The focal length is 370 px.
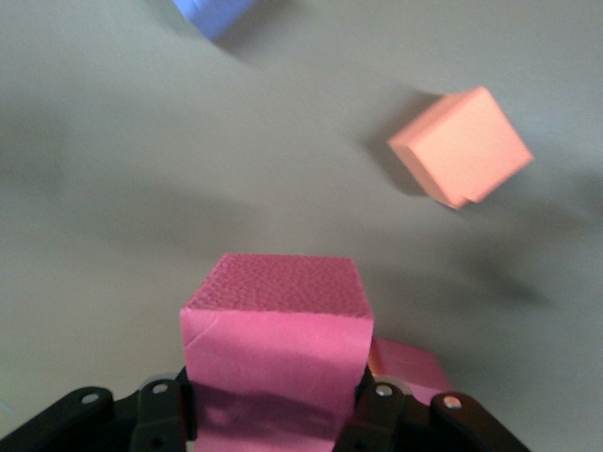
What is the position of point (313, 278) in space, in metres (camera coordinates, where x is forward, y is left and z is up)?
(0.146, -0.004, -0.019)

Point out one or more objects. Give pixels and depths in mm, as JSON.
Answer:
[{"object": "red cube", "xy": [273, 330], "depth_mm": 113}]

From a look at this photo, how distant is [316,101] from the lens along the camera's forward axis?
293 millimetres

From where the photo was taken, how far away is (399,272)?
12.98 inches

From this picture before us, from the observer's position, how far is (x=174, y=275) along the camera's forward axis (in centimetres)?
33.4

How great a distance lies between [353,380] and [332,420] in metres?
0.017

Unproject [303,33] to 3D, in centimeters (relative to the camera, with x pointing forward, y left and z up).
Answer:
(28.0, 0.0, 15.2)

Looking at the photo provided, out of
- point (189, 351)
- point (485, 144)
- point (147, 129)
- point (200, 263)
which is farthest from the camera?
point (200, 263)

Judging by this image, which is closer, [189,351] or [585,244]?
[189,351]

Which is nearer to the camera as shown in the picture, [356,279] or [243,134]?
[356,279]

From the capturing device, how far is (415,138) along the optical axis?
24.3cm

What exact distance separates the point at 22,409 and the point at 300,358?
41.9 cm

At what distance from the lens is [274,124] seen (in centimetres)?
29.8

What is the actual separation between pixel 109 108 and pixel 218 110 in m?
0.089

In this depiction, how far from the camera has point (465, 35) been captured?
0.913ft

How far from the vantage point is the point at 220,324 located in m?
0.112

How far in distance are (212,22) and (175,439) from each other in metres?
0.269

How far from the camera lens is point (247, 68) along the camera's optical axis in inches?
11.30
